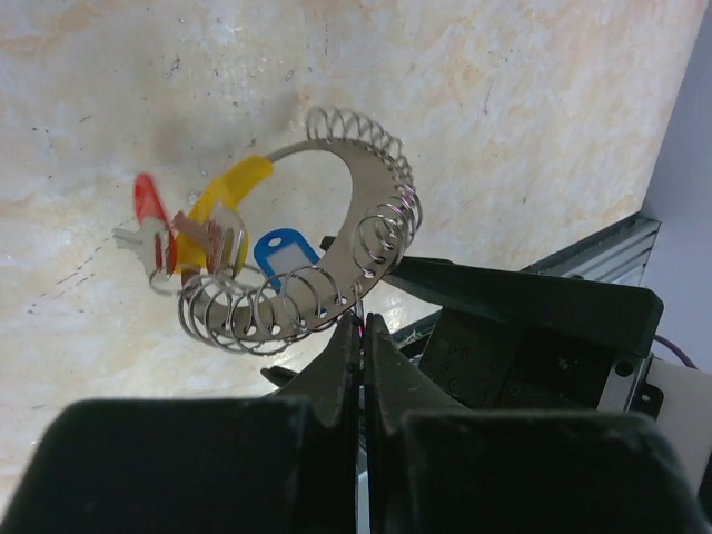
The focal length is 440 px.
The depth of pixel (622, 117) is 18.6 in.
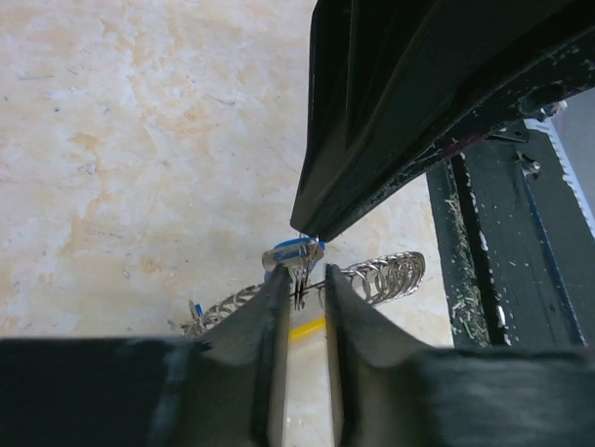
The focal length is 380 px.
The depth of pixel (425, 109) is 3.6 in.
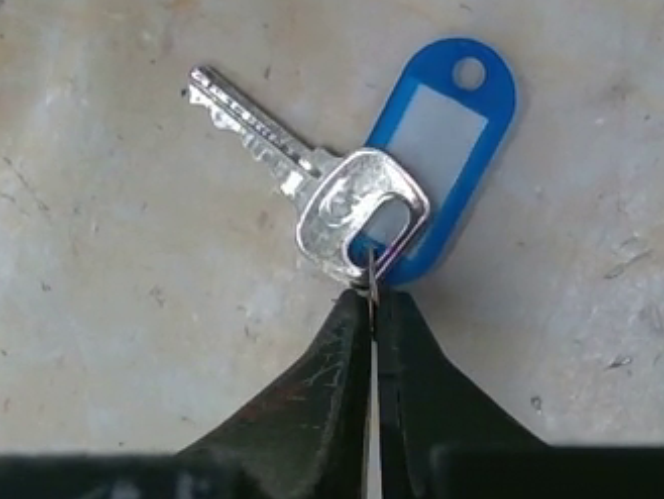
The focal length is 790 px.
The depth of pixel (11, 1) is 6.1 in.
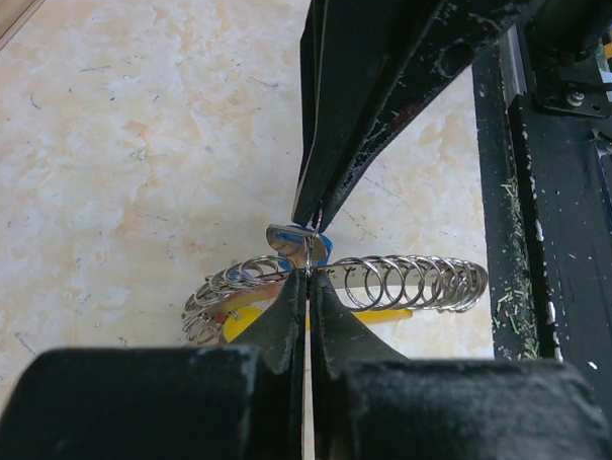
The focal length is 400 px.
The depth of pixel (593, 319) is 10.5 in.
